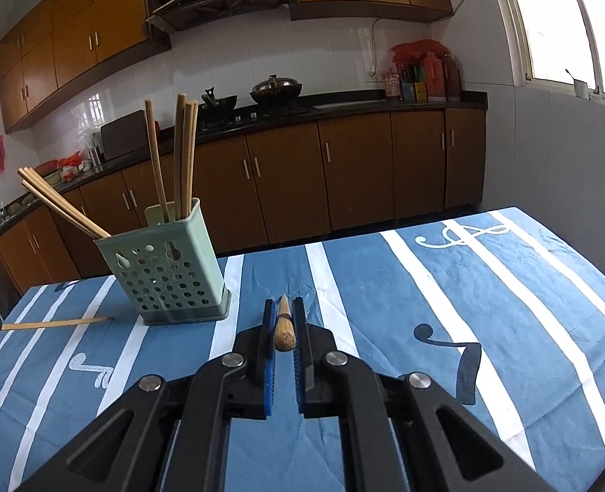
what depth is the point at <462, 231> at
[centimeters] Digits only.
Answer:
42.3
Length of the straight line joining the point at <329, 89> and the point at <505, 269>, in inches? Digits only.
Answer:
71.5
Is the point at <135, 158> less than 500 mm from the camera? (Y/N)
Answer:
N
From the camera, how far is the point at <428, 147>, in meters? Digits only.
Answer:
1.415
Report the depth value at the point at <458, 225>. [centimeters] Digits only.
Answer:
44.5
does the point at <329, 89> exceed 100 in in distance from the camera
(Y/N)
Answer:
N
